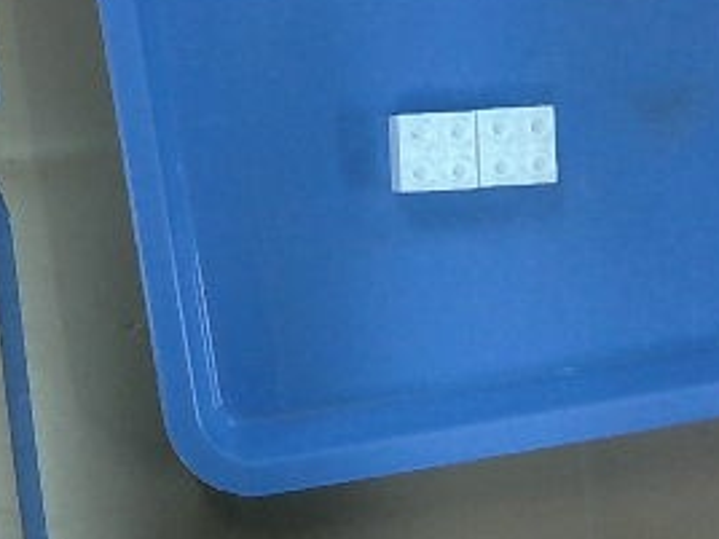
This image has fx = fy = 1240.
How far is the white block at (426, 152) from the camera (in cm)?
51.9
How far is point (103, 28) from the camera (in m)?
0.49
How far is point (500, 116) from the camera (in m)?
0.51
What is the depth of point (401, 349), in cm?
53.2
